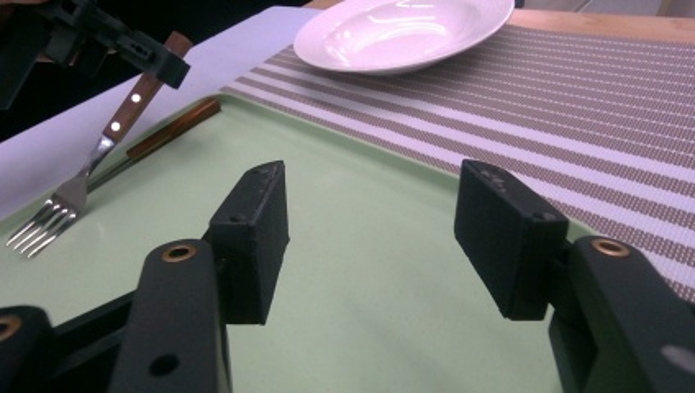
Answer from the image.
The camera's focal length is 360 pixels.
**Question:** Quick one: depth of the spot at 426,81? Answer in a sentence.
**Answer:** I'd say 32.3 centimeters.

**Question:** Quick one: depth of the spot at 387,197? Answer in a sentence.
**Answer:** I'd say 22.6 centimeters.

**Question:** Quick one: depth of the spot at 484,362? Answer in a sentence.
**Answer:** I'd say 14.7 centimeters.

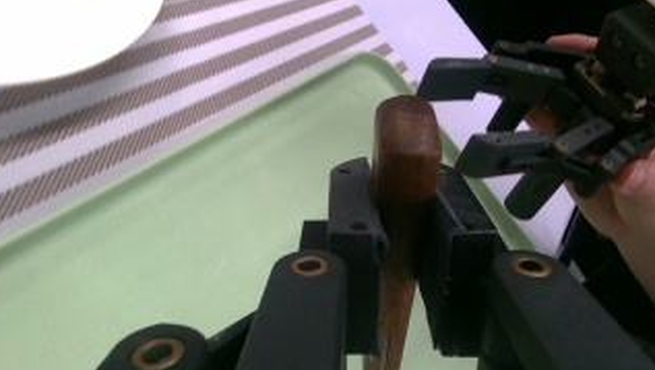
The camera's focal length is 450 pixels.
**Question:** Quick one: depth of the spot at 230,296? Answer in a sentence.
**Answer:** I'd say 23.5 centimeters.

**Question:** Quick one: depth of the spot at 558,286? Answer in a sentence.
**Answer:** I'd say 6.6 centimeters.

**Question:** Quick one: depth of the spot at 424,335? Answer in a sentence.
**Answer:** I'd say 29.8 centimeters.

